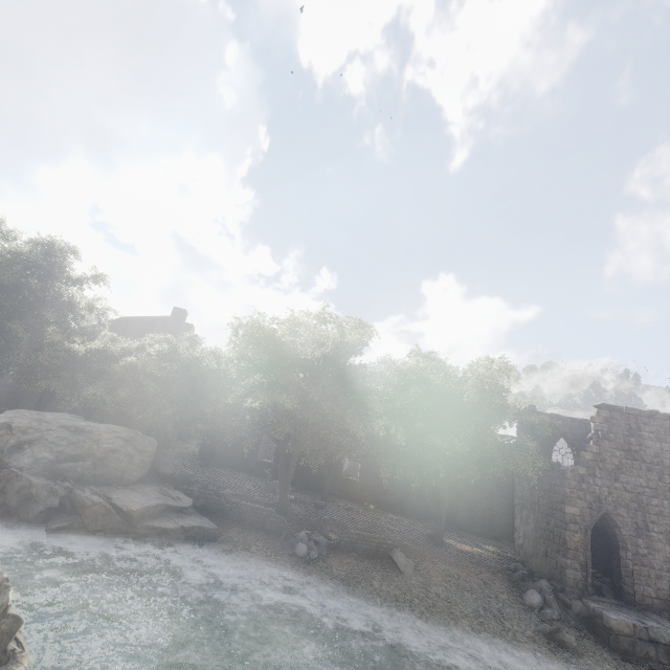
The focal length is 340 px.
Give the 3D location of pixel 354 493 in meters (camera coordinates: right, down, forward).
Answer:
(1.78, 14.61, 30.86)

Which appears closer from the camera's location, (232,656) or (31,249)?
(232,656)

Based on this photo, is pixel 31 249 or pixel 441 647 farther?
pixel 31 249

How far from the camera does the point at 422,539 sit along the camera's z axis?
20438 mm

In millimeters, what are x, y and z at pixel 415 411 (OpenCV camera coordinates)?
(5035, 4838, 21062)

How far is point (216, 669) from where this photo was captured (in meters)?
9.05

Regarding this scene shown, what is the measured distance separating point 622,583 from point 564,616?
3.95m

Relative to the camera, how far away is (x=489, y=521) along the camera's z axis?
29.8 meters

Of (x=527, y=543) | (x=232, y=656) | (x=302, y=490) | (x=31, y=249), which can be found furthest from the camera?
(x=302, y=490)

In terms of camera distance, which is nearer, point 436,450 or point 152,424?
point 436,450

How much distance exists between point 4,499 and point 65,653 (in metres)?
6.30

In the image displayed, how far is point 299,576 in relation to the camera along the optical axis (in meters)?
13.8

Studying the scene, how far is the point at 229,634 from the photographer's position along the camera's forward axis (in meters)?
10.3

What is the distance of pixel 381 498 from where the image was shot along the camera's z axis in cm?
3009

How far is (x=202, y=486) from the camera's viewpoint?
18078 millimetres

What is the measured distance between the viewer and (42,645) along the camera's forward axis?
8.31m

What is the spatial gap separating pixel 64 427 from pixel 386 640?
1529cm

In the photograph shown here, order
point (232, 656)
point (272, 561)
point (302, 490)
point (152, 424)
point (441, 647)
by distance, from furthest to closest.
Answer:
point (152, 424) > point (302, 490) > point (272, 561) > point (441, 647) > point (232, 656)

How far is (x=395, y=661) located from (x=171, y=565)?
27.5 ft

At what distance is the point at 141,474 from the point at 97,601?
6901 millimetres

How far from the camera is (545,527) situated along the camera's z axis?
19094 millimetres

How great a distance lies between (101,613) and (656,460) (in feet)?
84.0

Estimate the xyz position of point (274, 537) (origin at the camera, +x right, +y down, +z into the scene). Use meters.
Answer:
(-2.91, 9.78, 16.17)
